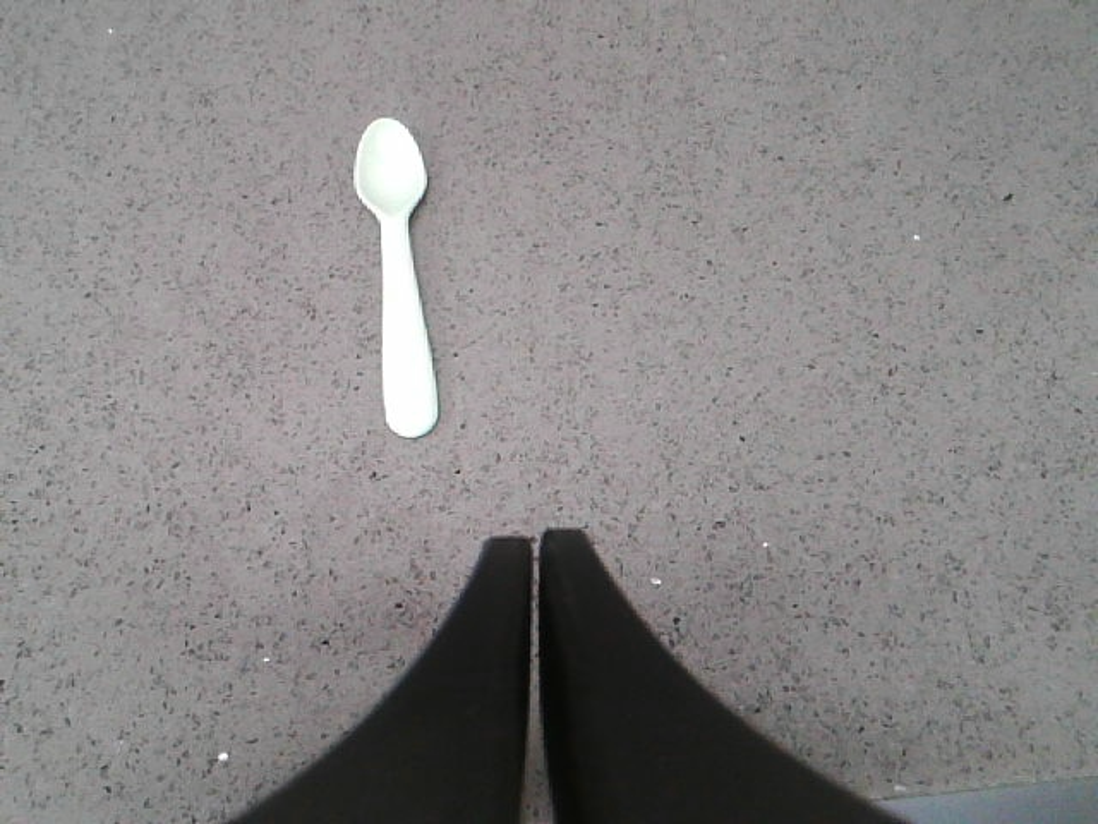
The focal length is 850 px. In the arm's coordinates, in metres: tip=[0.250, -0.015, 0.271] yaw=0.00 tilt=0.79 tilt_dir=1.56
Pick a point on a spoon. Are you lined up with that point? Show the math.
Spoon: at (390, 175)
Going straight down, the gripper lands at: (513, 684)
Error right in the picture: about -0.057 m
Error up in the picture: about 0.217 m
Picture right, in the arm's axes = (cos(yaw), sin(yaw)) = (cos(0.00), sin(0.00)) = (1.000, 0.000)
Picture up, in the arm's axes = (-sin(yaw), cos(yaw)) = (0.000, 1.000)
Move = error right * picture right + error up * picture up = -0.057 * (1.000, 0.000) + 0.217 * (0.000, 1.000) = (-0.057, 0.217) m
Goal = tip + move = (0.250, -0.015) + (-0.057, 0.217) = (0.193, 0.202) m
Length of the move = sqrt((-0.057)^2 + 0.217^2) = 0.224 m
Lined up (within 0.02 m)? 0.224 >= 0.02, so no
